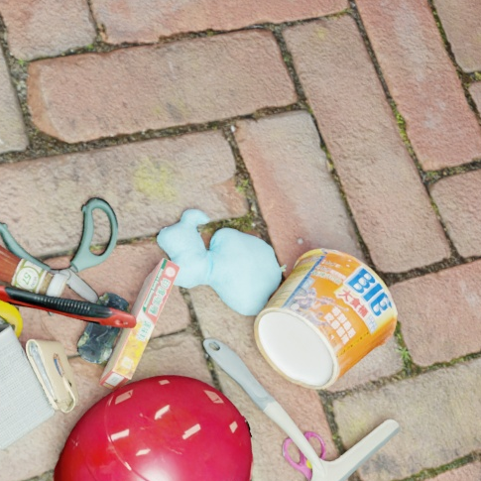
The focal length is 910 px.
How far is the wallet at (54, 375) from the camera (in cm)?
103.8
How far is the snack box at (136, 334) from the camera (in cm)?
109.5
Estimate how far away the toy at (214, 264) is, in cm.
116.1
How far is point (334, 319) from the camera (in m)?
1.050
